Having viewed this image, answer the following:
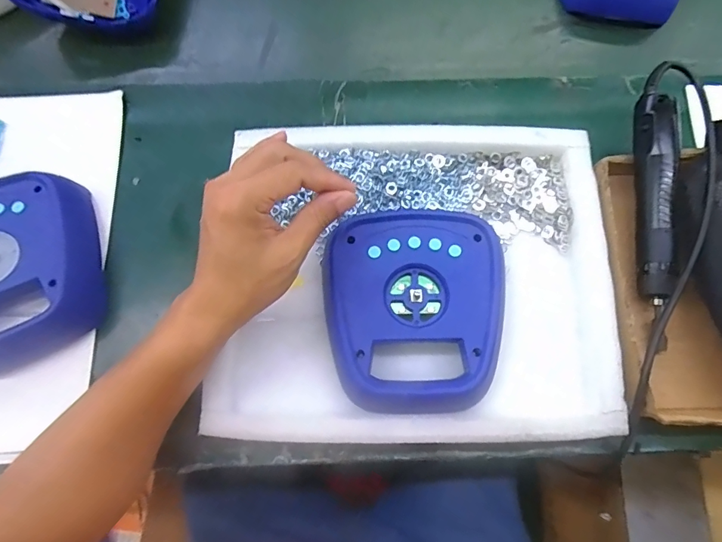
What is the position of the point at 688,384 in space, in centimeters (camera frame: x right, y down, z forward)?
(30.8, 10.6, 38.0)

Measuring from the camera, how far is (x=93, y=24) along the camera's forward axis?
505 mm

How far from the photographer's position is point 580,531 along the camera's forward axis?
0.70 metres

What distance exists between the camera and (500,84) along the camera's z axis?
48.3 cm

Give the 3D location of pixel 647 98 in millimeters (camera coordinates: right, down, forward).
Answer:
(287, -172, 406)

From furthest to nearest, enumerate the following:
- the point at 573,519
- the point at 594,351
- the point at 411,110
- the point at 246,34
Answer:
1. the point at 573,519
2. the point at 246,34
3. the point at 411,110
4. the point at 594,351

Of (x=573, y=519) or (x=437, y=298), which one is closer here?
(x=437, y=298)

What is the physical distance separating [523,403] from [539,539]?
0.83m

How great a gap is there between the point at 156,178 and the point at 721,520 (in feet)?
3.31

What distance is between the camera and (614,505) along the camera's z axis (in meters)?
0.59

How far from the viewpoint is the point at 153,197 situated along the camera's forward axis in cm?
46.6

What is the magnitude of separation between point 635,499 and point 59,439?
1093 mm

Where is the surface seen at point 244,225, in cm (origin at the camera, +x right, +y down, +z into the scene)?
(-7.7, -3.0, 28.6)

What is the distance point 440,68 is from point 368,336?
0.34m

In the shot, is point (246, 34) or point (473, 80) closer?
point (473, 80)

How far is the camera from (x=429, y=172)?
0.42 meters

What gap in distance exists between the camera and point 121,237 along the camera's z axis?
45.7cm

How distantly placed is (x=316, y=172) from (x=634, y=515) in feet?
3.54

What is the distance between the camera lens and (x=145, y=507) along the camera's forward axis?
733mm

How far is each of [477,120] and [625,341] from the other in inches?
10.98

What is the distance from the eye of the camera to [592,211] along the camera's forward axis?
0.40 m

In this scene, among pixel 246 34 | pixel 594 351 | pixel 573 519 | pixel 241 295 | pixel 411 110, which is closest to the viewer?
pixel 241 295

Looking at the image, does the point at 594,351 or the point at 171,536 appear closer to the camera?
the point at 594,351
